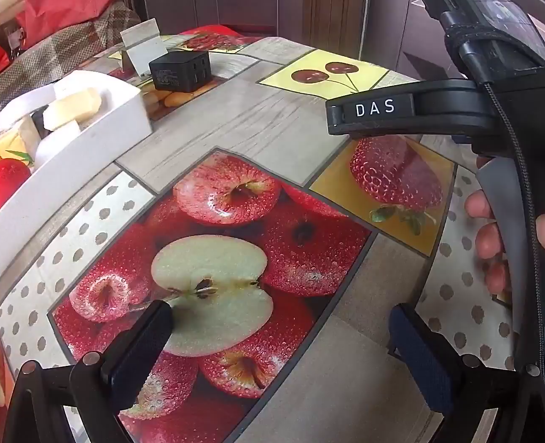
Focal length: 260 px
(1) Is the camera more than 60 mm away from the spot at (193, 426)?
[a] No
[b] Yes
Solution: [b]
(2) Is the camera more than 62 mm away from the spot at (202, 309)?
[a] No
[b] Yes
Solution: [b]
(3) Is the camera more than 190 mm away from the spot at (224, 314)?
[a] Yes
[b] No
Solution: [b]
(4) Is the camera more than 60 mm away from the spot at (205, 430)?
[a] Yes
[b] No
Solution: [a]
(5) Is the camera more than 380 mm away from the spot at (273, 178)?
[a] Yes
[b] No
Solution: [b]
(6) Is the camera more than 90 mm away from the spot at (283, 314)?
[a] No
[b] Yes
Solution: [b]
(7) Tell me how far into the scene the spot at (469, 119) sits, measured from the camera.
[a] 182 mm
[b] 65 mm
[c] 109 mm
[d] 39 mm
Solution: [b]
